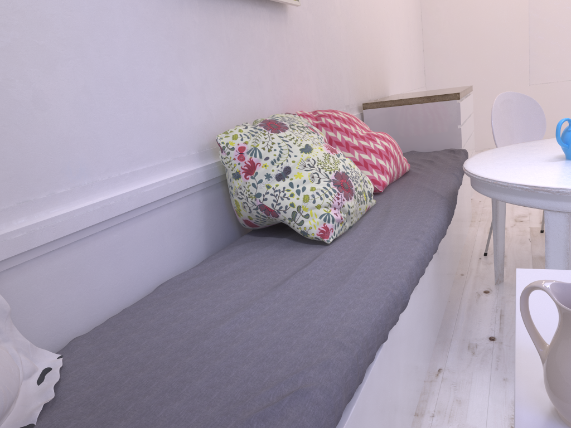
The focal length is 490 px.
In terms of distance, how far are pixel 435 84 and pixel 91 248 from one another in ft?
18.3

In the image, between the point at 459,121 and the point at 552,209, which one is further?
the point at 459,121

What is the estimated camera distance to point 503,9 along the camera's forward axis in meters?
5.57

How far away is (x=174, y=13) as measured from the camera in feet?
5.47

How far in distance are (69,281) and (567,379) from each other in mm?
1135

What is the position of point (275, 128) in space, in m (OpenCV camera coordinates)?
(-0.04, -0.32, 1.82)

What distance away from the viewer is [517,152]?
204 centimetres

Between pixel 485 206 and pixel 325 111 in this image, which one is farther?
pixel 485 206

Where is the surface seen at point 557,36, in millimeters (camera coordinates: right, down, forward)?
(3050, -1993, 5548)

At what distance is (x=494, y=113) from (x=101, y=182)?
201 cm

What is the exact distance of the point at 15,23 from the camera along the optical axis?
3.73ft

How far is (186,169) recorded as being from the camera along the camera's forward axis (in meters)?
1.69

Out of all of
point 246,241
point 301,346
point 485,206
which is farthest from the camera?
point 485,206

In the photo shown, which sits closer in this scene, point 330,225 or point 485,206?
point 330,225

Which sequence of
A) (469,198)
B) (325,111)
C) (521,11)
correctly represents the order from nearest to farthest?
(325,111), (469,198), (521,11)

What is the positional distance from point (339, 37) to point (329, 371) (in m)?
2.70

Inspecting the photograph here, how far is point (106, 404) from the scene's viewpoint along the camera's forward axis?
0.92m

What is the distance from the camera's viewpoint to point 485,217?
334 cm

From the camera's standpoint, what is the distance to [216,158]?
6.12 feet

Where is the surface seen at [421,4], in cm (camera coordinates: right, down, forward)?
(162, -251, 590)

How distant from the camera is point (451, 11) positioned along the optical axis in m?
5.79

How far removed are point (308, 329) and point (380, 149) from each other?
4.61 ft

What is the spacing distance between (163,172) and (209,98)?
0.41 metres
